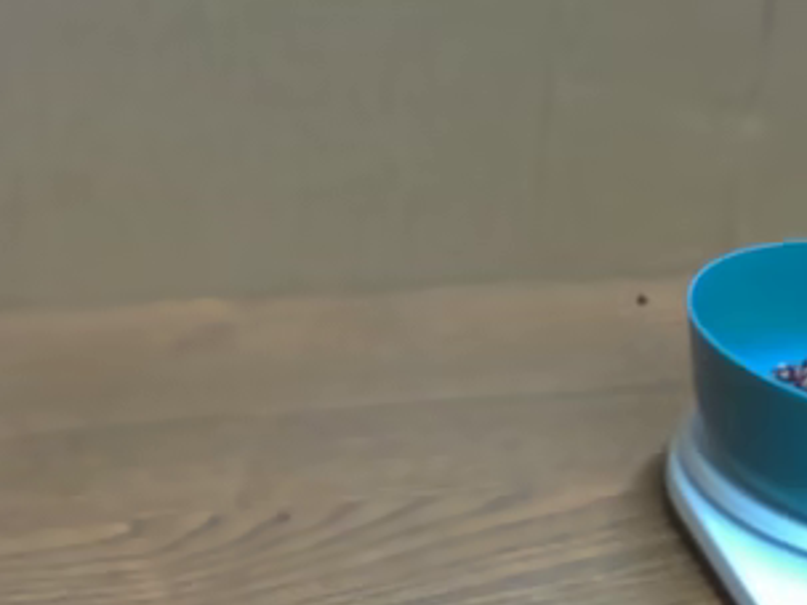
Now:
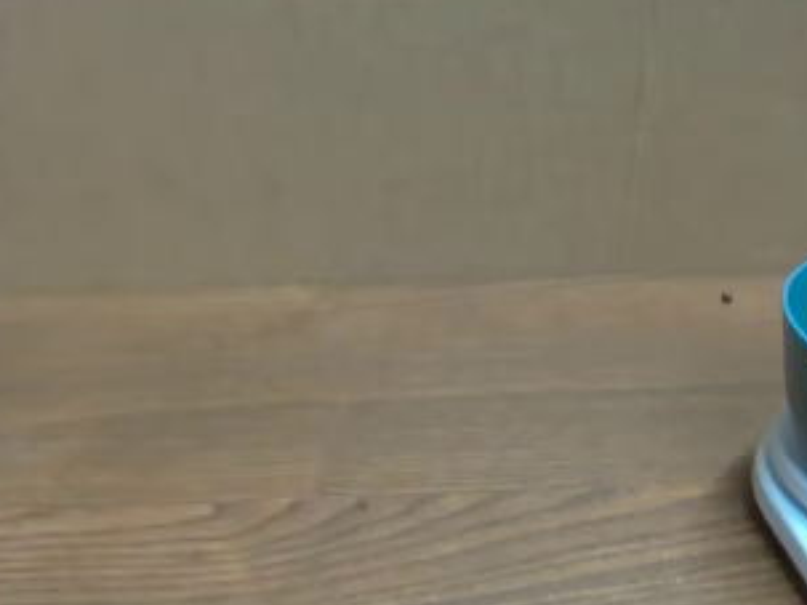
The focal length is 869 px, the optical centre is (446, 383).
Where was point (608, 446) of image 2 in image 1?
[528, 449]
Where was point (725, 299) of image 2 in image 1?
[640, 301]
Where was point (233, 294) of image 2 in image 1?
[149, 307]
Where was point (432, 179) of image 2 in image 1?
[349, 188]
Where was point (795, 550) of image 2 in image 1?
[707, 544]
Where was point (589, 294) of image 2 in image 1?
[508, 299]
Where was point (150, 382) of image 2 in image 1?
[63, 400]
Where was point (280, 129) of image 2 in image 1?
[193, 139]
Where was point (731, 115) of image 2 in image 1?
[640, 121]
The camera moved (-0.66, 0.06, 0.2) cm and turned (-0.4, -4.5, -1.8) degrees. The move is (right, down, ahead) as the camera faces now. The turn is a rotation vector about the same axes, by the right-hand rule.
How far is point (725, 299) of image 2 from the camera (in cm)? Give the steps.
Match in image 1: (640, 301)
Lens distortion: small
With the camera's turn undone = (640, 301) rotated by (0.4, 4.5, 1.8) degrees = (716, 300)
Shift in x = 716 - 725 = -9 px, too small to triangulate
Depth by eye ≈ 59.2 cm
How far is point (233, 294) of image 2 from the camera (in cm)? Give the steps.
Match in image 1: (149, 307)
Lens distortion: small
With the camera's turn undone = (149, 307) rotated by (0.4, 4.5, 1.8) degrees = (226, 295)
Shift in x = 226 - 233 = -7 px, too small to triangulate
Depth by eye ≈ 60.6 cm
